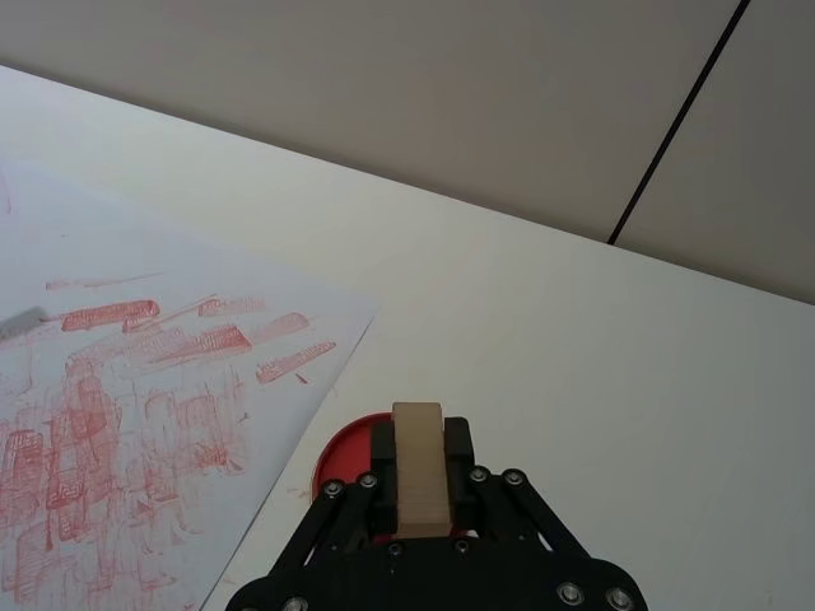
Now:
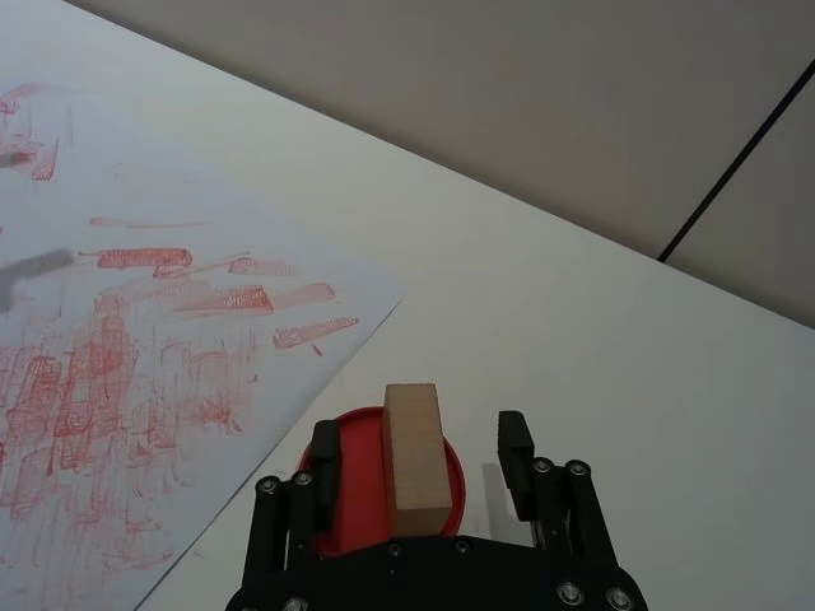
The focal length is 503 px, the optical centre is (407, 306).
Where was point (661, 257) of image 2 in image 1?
[610, 240]
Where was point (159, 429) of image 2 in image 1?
[157, 482]
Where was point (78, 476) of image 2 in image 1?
[81, 545]
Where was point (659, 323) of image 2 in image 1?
[616, 302]
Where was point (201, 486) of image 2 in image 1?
[210, 532]
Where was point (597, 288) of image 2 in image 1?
[556, 277]
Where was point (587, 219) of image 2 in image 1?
[535, 213]
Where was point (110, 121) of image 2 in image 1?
[49, 180]
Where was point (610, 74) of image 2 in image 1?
[537, 77]
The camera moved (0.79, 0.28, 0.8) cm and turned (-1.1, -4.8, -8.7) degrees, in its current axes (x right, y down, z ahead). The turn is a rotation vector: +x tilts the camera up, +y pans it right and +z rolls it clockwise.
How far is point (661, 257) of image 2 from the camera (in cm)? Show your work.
In image 1: (610, 240)
Lens distortion: small
Corrected for the turn = (610, 240) rotated by (1.1, 4.8, 8.7) degrees = (670, 263)
Parallax in x = 670 - 661 = 9 px, too small to triangulate
Estimated depth ≈ 32.2 cm
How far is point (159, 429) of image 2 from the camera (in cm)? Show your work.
In image 1: (157, 482)
Lens distortion: small
Corrected for the turn = (157, 482) rotated by (1.1, 4.8, 8.7) degrees = (187, 430)
Parallax in x = 187 - 159 = 28 px
Pixels from centre = 187 - 407 = -220 px
Depth = (focal length × move right - pixels from centre × move ahead) / parallax = (503 × 0.79 - (-220) × 0.8) / 28 = (397.37 - (-176)) / 28 = 573.37 / 28 = 20.5 cm
